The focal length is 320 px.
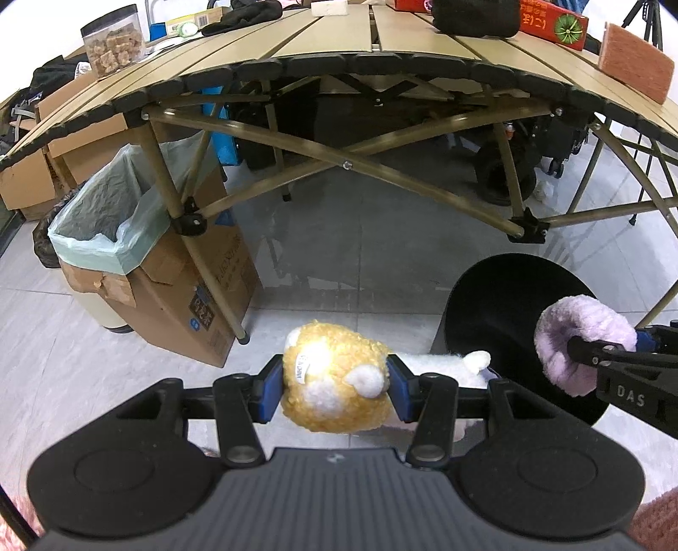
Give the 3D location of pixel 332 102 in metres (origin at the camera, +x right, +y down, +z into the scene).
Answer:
(-0.022, -0.805, 1.239)

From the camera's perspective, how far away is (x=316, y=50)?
0.132m

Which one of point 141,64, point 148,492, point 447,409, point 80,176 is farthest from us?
point 80,176

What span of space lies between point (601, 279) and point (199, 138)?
3.105 ft

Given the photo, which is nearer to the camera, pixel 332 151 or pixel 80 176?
pixel 332 151

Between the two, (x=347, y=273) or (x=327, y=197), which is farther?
(x=327, y=197)

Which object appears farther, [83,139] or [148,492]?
[83,139]

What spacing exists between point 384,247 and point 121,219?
21.88 inches

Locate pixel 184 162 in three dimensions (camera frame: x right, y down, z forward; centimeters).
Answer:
(-20.4, -16.2, 36.6)

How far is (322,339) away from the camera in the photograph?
0.137 m

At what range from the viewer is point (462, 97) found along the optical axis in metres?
0.553

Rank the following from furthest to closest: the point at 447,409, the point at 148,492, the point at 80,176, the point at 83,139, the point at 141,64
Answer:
the point at 80,176 → the point at 83,139 → the point at 141,64 → the point at 447,409 → the point at 148,492

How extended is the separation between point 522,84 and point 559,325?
16.9 centimetres

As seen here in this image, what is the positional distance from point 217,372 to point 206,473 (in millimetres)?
559

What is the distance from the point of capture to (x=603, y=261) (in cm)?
65.2

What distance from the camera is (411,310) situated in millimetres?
613

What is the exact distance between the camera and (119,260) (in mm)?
291

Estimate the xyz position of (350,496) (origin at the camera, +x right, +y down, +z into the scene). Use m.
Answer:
(0.002, 0.038, 0.048)

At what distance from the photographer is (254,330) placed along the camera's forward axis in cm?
60.8

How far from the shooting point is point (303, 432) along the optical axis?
48.2 centimetres

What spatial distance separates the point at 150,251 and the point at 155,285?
4.7cm

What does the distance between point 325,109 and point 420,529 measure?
4.590ft

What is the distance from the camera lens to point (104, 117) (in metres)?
0.151
